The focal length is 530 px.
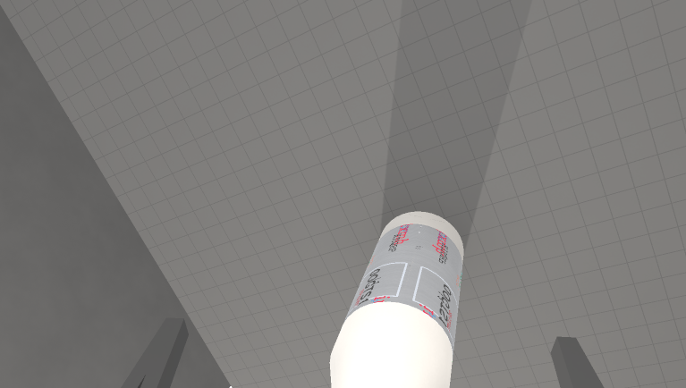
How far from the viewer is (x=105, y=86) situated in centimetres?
29.0

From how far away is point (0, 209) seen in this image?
0.616 metres

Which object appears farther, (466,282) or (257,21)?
(466,282)

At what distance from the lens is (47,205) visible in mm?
673

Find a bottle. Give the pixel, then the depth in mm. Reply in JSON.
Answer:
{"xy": [402, 322], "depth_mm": 186}

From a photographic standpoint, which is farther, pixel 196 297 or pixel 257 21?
pixel 196 297

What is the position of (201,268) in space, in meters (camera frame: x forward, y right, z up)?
(0.323, -0.086, -0.046)

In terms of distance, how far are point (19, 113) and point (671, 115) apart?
0.719 meters

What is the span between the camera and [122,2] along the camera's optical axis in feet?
0.880

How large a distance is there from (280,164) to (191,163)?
0.174 feet

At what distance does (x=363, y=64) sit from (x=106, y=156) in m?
0.164

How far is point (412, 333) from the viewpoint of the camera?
18.3cm

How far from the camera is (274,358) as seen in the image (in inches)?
13.23

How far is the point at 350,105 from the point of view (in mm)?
259

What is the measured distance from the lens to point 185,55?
0.271 metres

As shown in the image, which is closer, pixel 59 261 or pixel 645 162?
pixel 645 162

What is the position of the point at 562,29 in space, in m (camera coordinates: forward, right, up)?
(0.222, 0.092, 0.069)

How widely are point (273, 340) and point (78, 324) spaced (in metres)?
0.442
